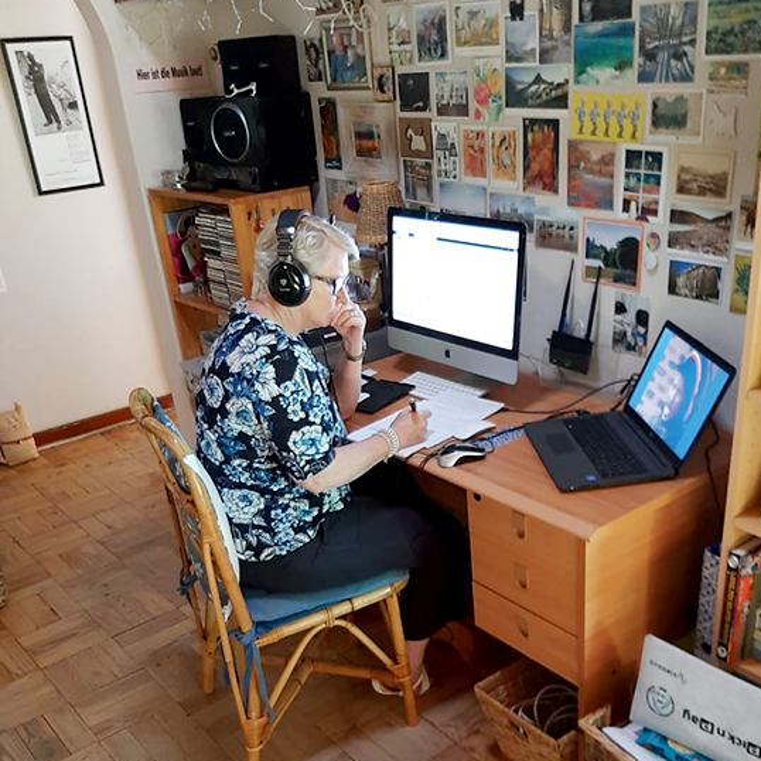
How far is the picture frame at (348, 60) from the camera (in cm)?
257.6
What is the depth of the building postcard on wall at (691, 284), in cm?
187.4
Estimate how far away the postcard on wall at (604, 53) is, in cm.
189.1
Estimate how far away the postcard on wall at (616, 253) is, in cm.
202.9
